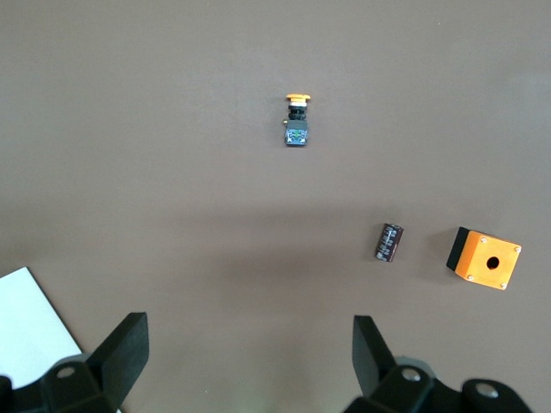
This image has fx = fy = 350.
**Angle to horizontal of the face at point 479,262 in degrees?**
2

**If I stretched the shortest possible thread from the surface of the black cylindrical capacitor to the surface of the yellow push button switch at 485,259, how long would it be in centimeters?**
10.3

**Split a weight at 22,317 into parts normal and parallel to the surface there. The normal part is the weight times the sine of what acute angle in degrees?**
0

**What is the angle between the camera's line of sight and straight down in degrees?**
10

